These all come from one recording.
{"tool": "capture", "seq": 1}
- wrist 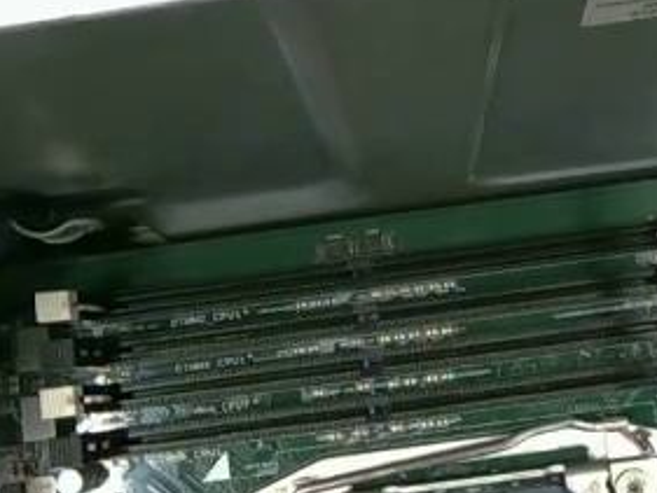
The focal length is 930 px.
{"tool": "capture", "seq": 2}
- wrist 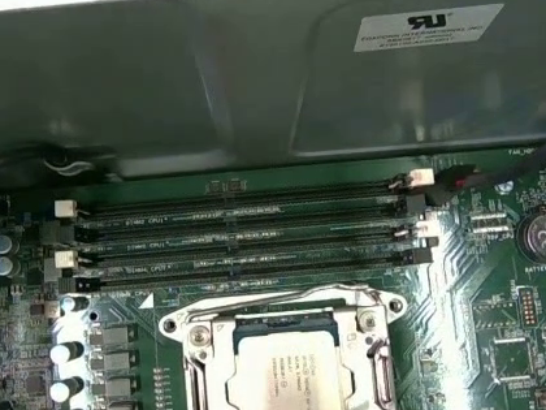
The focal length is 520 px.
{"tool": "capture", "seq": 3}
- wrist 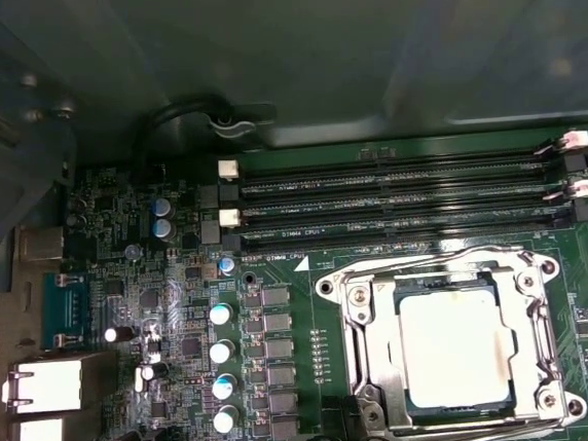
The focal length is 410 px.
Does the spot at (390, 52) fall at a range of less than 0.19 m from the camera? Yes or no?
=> yes
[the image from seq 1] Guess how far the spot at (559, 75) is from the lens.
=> 0.136 m
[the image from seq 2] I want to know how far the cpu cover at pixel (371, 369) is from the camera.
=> 0.204 m
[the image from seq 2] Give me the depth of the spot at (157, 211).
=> 0.217 m
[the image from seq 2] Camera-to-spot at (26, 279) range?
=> 0.212 m
